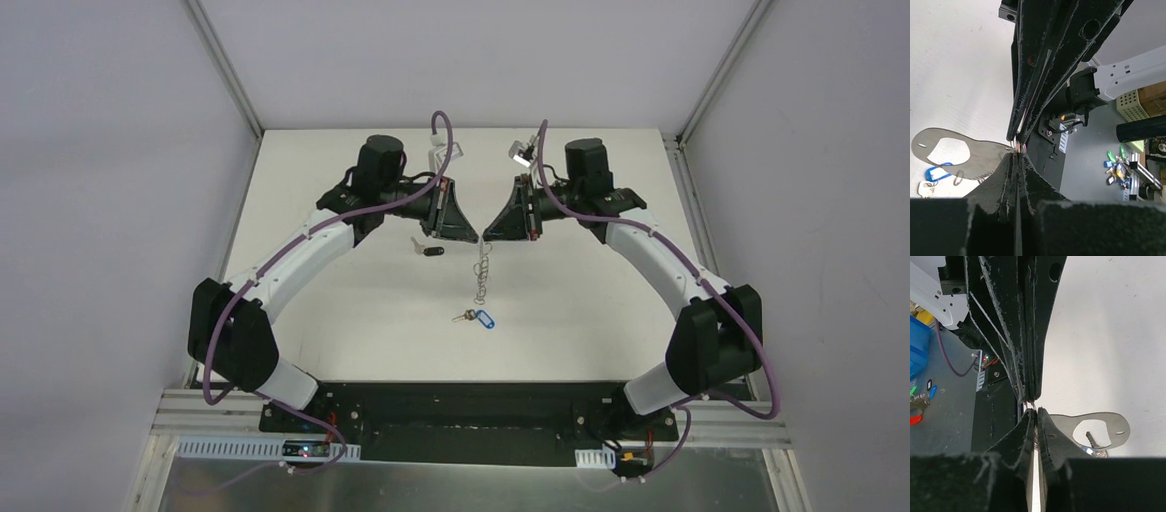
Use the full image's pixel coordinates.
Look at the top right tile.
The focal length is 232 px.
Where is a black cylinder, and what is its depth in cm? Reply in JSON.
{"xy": [1154, 125], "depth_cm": 75.5}
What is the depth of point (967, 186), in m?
0.398
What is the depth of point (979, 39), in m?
0.477
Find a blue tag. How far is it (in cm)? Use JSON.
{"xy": [935, 173], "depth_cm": 36.3}
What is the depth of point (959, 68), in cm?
43.2
